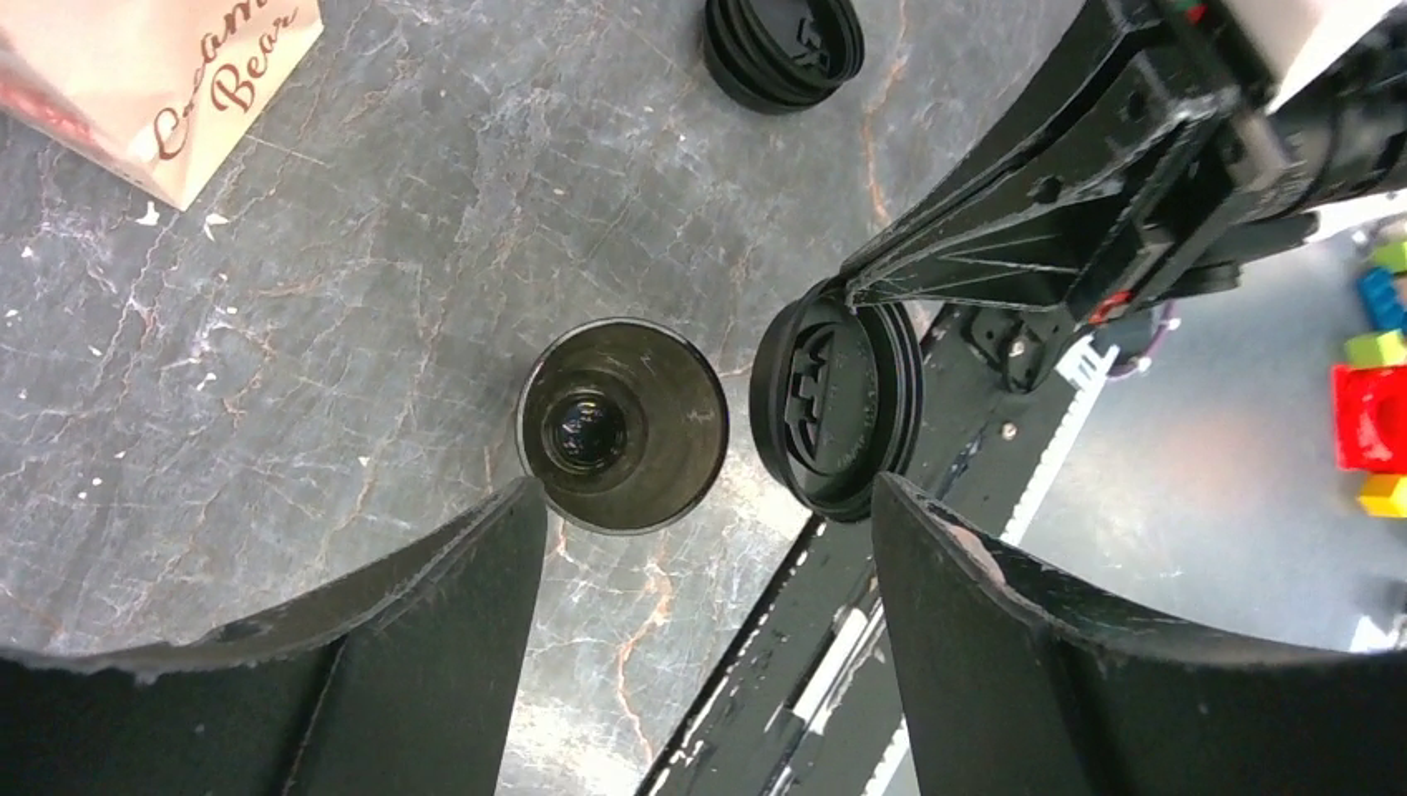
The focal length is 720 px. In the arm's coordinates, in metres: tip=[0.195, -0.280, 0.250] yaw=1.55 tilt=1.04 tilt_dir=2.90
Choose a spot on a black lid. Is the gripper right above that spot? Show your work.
Black lid: at (837, 385)
Going straight down, the gripper lands at: (570, 487)
Error right in the image ~ 0.088 m
Error up in the image ~ 0.039 m
Image right, in the arm's axes = (cos(yaw), sin(yaw)) = (cos(1.55), sin(1.55)) = (0.021, 1.000)
Image up, in the arm's axes = (-sin(yaw), cos(yaw)) = (-1.000, 0.021)
Move = error right * image right + error up * image up = 0.088 * (0.021, 1.000) + 0.039 * (-1.000, 0.021) = (-0.037, 0.089) m
New position = tip + move = (0.195, -0.280) + (-0.037, 0.089) = (0.158, -0.191) m
Length of the move = sqrt((-0.037)**2 + 0.089**2) = 0.096 m
Lined up (within 0.02 m)? 0.096 >= 0.02, so no
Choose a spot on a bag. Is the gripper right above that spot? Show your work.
Bag: at (143, 78)
Going straight down, the gripper lands at: (570, 487)
Error right in the image ~ -0.157 m
Error up in the image ~ 0.144 m
Image right, in the arm's axes = (cos(yaw), sin(yaw)) = (cos(1.55), sin(1.55)) = (0.021, 1.000)
Image up, in the arm's axes = (-sin(yaw), cos(yaw)) = (-1.000, 0.021)
Move = error right * image right + error up * image up = -0.157 * (0.021, 1.000) + 0.144 * (-1.000, 0.021) = (-0.147, -0.154) m
New position = tip + move = (0.195, -0.280) + (-0.147, -0.154) = (0.048, -0.434) m
Length of the move = sqrt((-0.147)**2 + (-0.154)**2) = 0.213 m
Lined up (within 0.02 m)? 0.213 >= 0.02, so no
